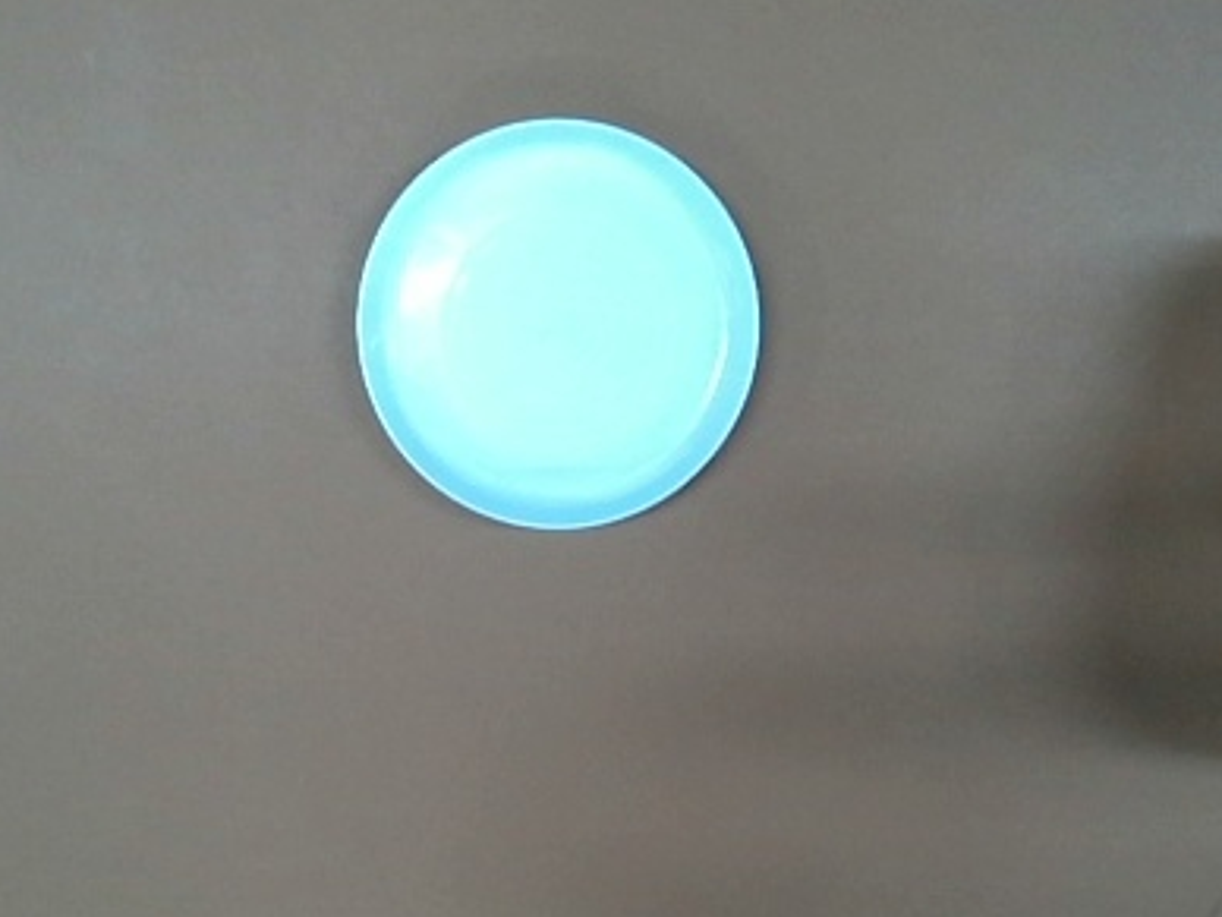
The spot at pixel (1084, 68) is 0.0 cm above the tabletop.
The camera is 59.7 cm above the tabletop.
